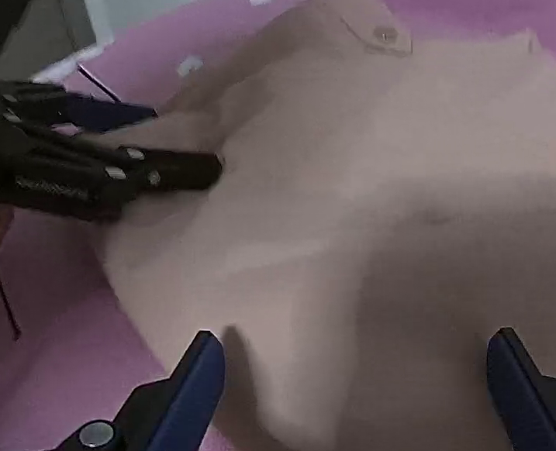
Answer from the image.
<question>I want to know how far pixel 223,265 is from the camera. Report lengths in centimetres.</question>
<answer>It's 16.3 centimetres away.</answer>
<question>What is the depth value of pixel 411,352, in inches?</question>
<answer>The camera is 4.8 inches from pixel 411,352.</answer>
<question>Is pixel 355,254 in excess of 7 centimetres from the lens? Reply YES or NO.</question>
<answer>YES</answer>
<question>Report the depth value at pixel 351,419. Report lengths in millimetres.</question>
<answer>Roughly 114 millimetres from the viewpoint.</answer>
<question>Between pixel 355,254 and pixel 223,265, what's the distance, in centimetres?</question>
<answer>That's roughly 4.5 centimetres.</answer>
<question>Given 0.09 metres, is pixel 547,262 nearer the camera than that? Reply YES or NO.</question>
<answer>NO</answer>
